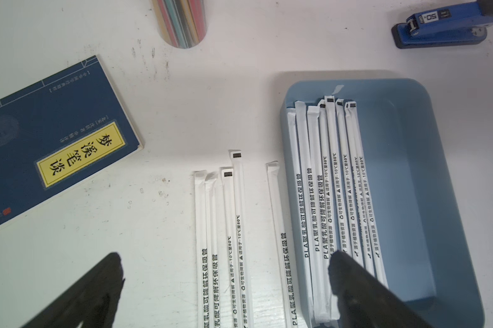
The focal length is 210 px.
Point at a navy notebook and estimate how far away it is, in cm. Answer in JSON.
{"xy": [36, 141], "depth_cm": 23.9}
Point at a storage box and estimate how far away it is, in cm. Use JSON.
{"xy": [431, 280], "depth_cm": 25.4}
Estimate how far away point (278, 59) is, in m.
0.298
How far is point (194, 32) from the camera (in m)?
0.268
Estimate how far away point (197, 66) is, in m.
0.285
